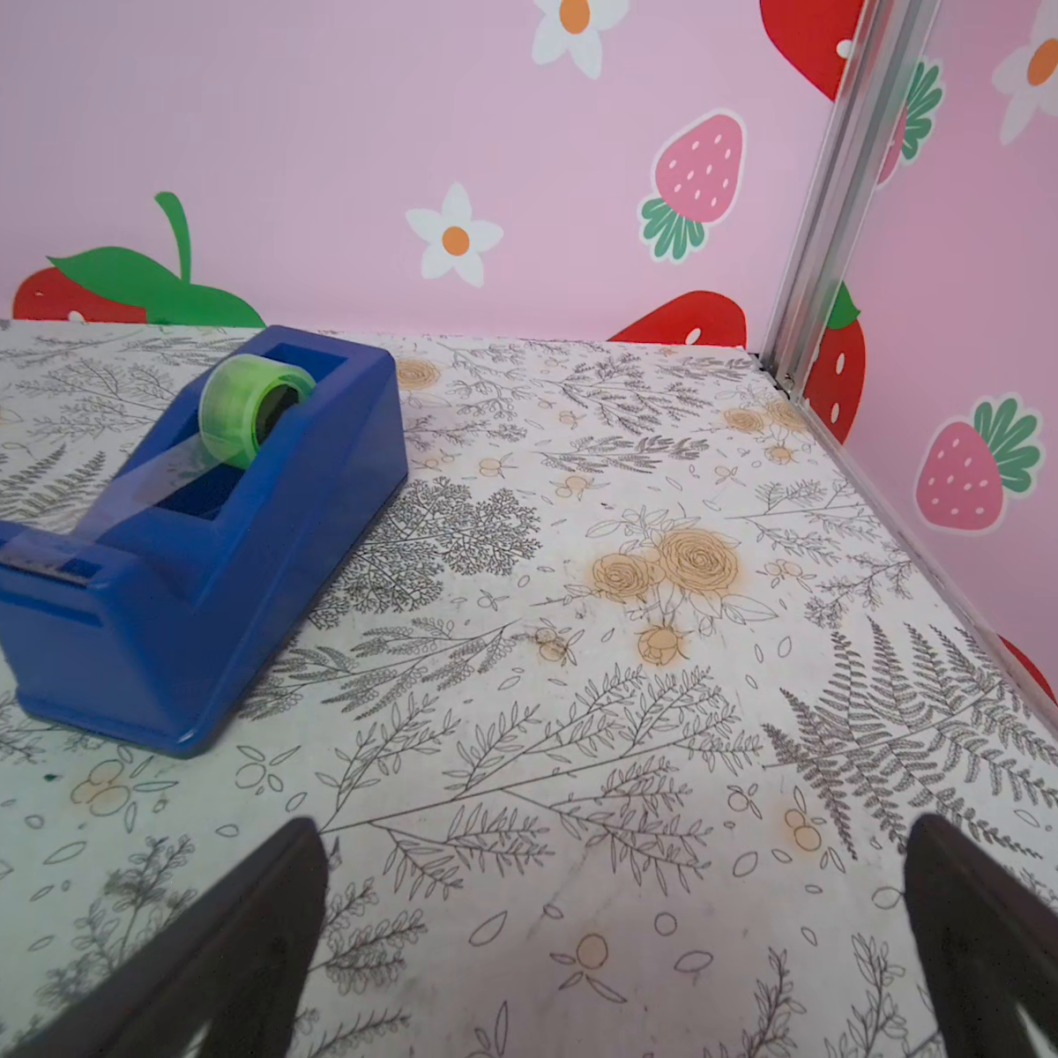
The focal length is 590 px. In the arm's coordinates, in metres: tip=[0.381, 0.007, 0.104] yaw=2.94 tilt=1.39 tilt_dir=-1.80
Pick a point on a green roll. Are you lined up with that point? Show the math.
Green roll: pixel (257, 387)
Where the gripper would land if lowered vertically: (558, 1038)
Offset right in the image ≈ -0.121 m
Offset up in the image ≈ 0.144 m
Image right, in the arm's axes = (cos(yaw), sin(yaw)) = (cos(2.94), sin(2.94)) = (-0.980, 0.200)
Image up, in the arm's axes = (-sin(yaw), cos(yaw)) = (-0.200, -0.980)
Move = offset right × image right + offset up × image up = -0.121 × (-0.980, 0.200) + 0.144 × (-0.200, -0.980) = (0.090, -0.165) m
Goal = tip + move = (0.381, 0.007) + (0.090, -0.165) = (0.471, -0.158) m
Length of the move = √(0.090² + (-0.165)²) = 0.188 m
Lined up (within 0.02 m)? 0.188 ≥ 0.02, so no
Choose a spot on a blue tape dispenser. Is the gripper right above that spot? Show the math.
Blue tape dispenser: pixel (140, 611)
Where the gripper would land if lowered vertically: (558, 1038)
Offset right in the image ≈ -0.122 m
Offset up in the image ≈ 0.068 m
Image right, in the arm's axes = (cos(yaw), sin(yaw)) = (cos(2.94), sin(2.94)) = (-0.980, 0.200)
Image up, in the arm's axes = (-sin(yaw), cos(yaw)) = (-0.200, -0.980)
Move = offset right × image right + offset up × image up = -0.122 × (-0.980, 0.200) + 0.068 × (-0.200, -0.980) = (0.106, -0.091) m
Goal = tip + move = (0.381, 0.007) + (0.106, -0.091) = (0.487, -0.084) m
Length of the move = √(0.106² + (-0.091)²) = 0.140 m
Lined up (within 0.02 m)? 0.140 ≥ 0.02, so no
